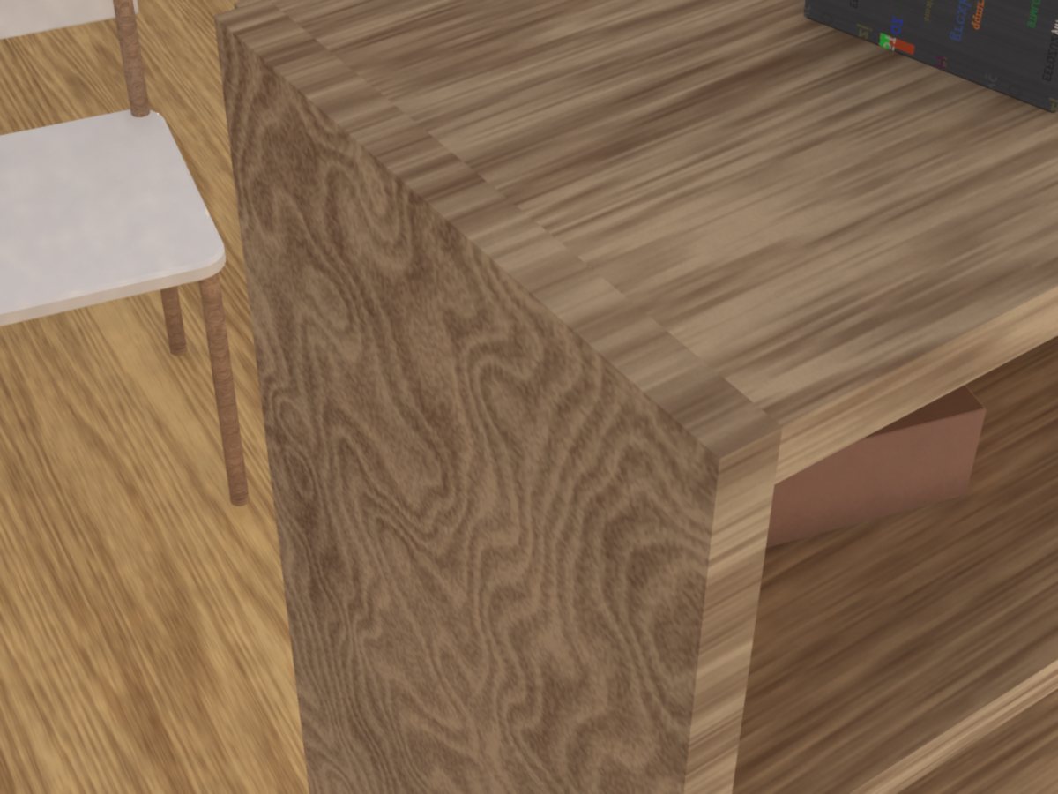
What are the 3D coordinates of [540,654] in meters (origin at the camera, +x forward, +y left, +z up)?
(0.411, -0.003, -0.060)

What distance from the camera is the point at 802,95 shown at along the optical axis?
15.89 inches

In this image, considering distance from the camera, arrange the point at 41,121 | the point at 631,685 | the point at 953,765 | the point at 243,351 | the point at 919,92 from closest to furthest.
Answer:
the point at 631,685 < the point at 919,92 < the point at 953,765 < the point at 243,351 < the point at 41,121

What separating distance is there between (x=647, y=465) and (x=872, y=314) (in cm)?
5.4

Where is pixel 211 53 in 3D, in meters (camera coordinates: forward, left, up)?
(3.652, 0.657, 0.710)

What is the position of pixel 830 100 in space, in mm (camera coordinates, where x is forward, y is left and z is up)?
(402, -69, 68)

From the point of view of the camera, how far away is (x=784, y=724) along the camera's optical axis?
1.463ft

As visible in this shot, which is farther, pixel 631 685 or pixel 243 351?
pixel 243 351

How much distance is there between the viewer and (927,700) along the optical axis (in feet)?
1.483

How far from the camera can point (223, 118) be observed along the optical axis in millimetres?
3465

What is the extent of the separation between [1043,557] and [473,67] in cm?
21.2

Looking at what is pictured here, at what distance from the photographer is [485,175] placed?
1.242 ft

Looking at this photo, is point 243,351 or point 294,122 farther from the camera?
point 243,351

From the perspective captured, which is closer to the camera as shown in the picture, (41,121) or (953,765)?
(953,765)

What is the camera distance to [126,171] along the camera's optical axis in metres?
2.509

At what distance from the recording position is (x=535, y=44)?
16.54 inches

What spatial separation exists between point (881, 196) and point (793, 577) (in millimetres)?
144

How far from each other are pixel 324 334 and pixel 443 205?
9.0cm

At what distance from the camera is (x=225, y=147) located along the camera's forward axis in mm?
3387

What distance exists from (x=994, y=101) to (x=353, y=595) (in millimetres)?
226

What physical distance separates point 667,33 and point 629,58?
0.015m

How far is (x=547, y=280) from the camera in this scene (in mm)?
350

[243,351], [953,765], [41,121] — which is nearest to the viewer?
[953,765]
